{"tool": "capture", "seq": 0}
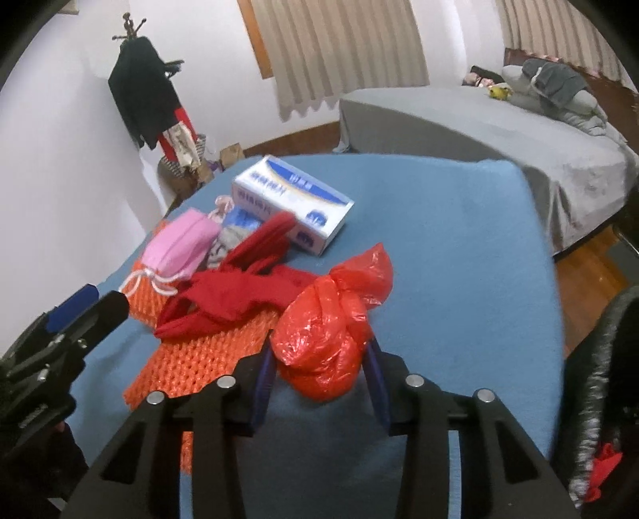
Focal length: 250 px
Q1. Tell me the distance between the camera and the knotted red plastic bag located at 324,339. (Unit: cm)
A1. approx. 9.4 centimetres

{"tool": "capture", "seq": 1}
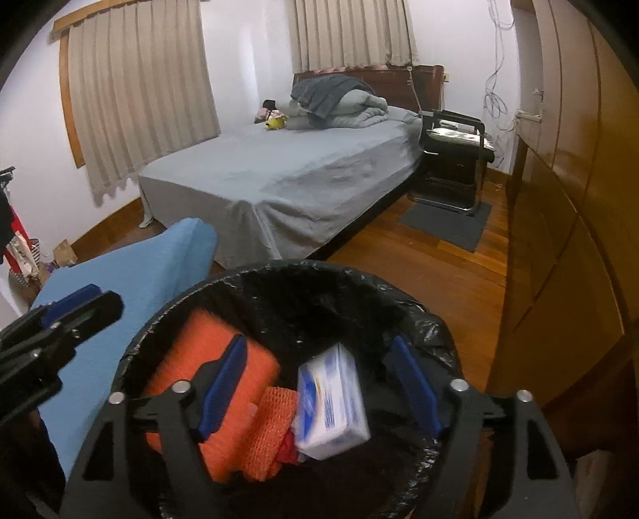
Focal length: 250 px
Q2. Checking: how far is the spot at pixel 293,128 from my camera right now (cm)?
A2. approx. 162.8 centimetres

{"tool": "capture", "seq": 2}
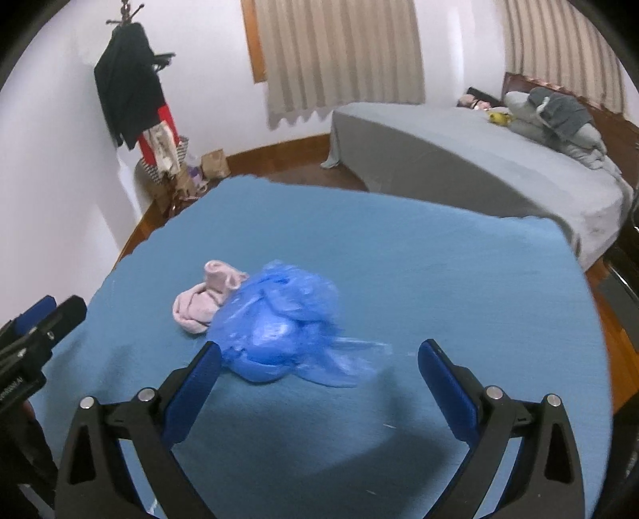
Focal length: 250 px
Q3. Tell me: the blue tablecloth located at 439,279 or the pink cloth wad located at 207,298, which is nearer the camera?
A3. the pink cloth wad

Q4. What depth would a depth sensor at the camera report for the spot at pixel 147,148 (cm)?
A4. approx. 100.8 centimetres

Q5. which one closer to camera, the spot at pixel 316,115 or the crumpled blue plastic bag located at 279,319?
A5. the crumpled blue plastic bag located at 279,319

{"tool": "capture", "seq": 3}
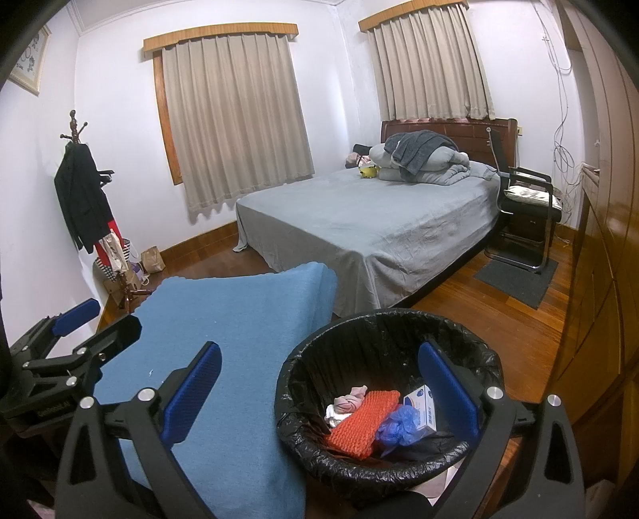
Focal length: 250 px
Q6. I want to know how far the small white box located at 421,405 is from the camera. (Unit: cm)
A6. approx. 36.1 centimetres

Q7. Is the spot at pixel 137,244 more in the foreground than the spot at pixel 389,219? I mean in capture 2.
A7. no

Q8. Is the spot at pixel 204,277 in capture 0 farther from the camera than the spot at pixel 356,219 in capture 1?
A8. no

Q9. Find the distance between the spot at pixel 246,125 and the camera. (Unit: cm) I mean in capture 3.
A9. approx. 225.6 centimetres

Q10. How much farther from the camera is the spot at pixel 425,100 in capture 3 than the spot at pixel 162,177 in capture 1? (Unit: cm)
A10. 88.9 centimetres

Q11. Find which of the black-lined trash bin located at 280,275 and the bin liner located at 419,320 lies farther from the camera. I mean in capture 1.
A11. the black-lined trash bin

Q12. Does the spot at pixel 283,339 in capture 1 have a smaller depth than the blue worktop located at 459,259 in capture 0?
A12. no

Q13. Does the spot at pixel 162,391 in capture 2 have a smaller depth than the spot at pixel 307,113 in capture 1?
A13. yes

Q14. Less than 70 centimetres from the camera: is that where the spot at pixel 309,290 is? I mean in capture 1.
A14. yes

